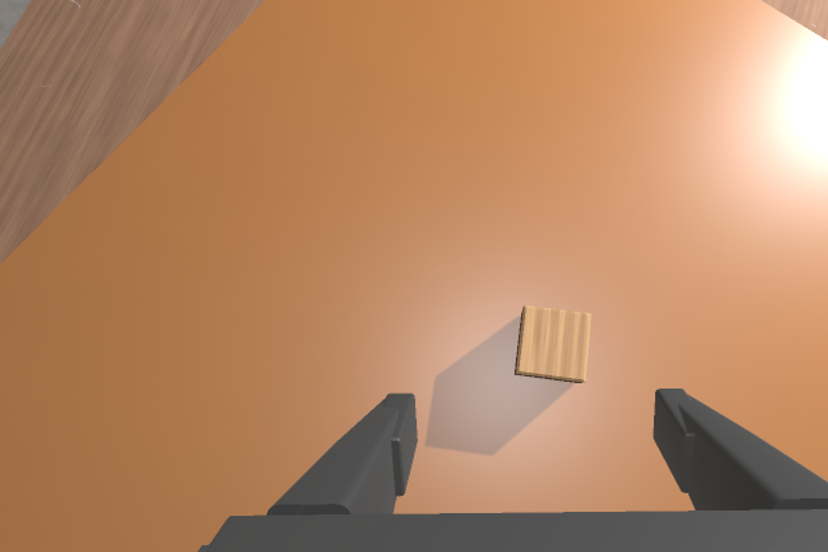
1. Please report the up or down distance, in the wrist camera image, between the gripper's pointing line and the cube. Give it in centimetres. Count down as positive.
-0.4
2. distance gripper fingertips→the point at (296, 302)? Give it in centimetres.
12.6
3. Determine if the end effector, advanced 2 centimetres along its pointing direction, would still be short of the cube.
yes
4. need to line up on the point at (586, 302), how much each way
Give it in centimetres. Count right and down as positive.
[+2.8, -1.0]
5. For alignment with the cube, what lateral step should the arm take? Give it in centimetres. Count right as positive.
+1.1
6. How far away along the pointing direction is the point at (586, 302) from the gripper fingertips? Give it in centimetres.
7.8
